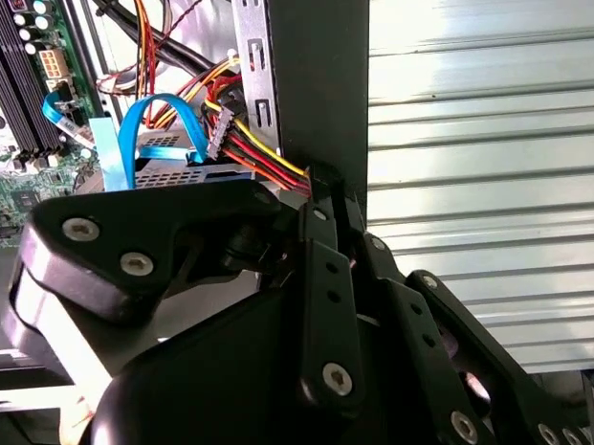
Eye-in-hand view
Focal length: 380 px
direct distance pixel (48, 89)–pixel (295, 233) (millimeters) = 280
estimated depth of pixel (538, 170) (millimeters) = 358
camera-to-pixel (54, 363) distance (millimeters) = 78
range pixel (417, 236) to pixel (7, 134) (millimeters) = 385
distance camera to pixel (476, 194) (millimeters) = 370
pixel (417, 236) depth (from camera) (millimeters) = 394
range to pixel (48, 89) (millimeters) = 289
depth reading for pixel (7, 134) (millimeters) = 306
